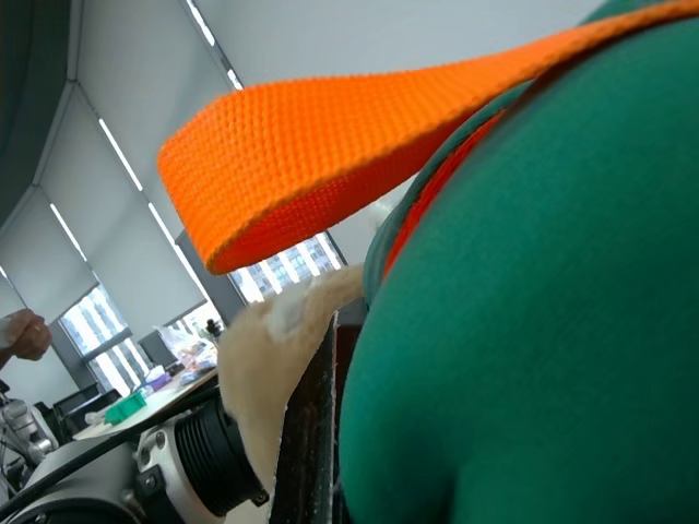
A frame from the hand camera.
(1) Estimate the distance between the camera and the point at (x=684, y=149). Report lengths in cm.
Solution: 6.5cm.
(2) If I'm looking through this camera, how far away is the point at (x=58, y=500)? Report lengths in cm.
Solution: 17.5cm.
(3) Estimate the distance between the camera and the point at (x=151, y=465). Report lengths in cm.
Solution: 20.8cm.
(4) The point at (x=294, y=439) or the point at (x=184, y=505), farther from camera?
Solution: The point at (x=184, y=505).
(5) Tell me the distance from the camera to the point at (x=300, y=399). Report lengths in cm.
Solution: 6.5cm.
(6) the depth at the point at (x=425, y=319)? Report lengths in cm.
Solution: 5.8cm.
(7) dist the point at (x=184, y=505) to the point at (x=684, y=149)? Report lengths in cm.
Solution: 22.9cm.
